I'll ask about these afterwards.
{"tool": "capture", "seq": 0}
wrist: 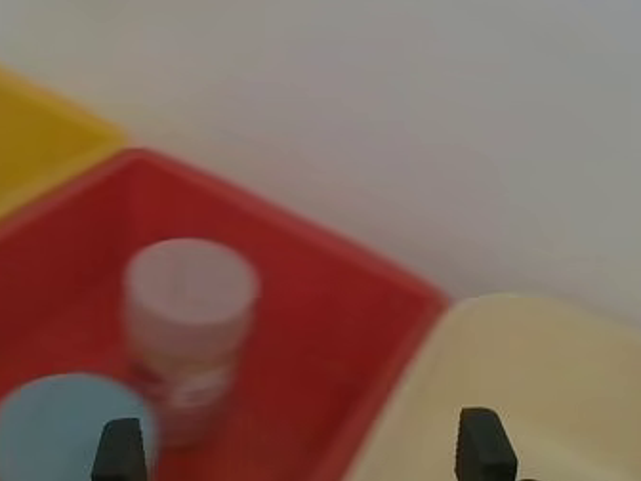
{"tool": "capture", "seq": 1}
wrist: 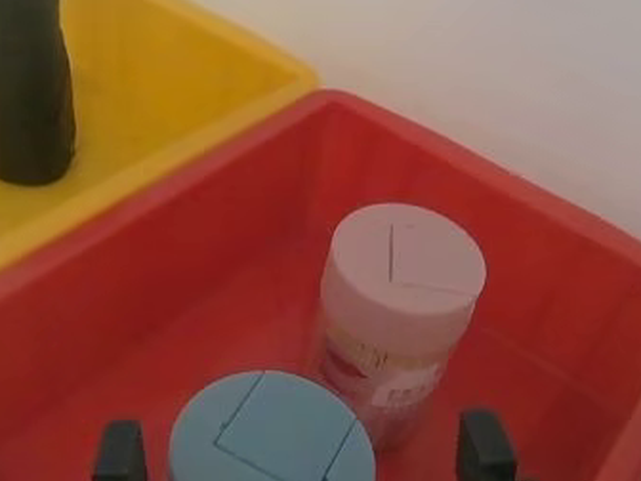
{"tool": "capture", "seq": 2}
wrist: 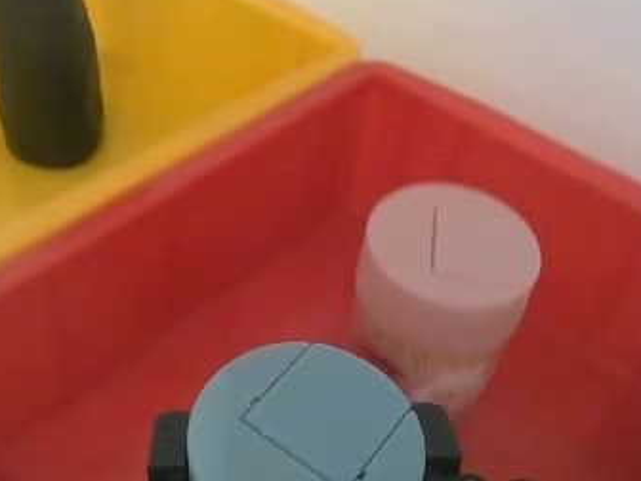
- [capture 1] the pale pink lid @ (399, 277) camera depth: 23.9 cm
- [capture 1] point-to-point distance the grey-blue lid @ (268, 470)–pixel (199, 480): 1.6 cm
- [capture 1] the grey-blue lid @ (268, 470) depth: 17.4 cm
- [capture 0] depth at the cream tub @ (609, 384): 35.7 cm
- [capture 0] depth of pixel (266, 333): 39.2 cm
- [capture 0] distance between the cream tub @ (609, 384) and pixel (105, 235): 26.4 cm
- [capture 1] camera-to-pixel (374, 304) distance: 23.1 cm
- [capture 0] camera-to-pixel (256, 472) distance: 33.7 cm
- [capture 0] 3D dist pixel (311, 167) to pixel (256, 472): 17.2 cm
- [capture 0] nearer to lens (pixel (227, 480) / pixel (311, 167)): pixel (227, 480)
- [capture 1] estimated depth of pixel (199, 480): 17.0 cm
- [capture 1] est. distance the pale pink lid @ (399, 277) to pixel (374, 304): 1.4 cm
